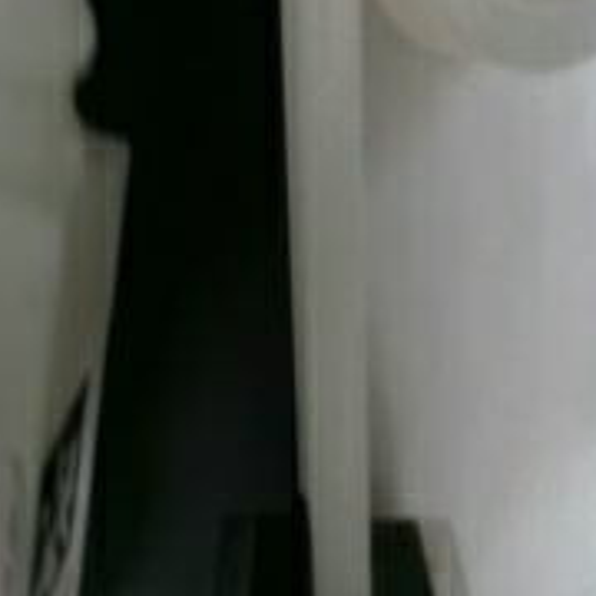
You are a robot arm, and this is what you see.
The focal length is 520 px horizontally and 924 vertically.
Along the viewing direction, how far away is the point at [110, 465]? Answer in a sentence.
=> It's about 10.0cm away.
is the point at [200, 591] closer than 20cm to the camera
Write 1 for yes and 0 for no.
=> 1
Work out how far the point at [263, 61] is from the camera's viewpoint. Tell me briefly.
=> Maybe 8.9cm.
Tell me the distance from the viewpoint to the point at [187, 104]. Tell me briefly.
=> Roughly 9.0cm from the viewpoint.
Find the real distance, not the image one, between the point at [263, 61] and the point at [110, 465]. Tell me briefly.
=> Straight line: 5.1cm.
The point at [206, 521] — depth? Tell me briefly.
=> About 10.3cm.
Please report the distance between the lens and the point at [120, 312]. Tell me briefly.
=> 9.5cm from the camera.
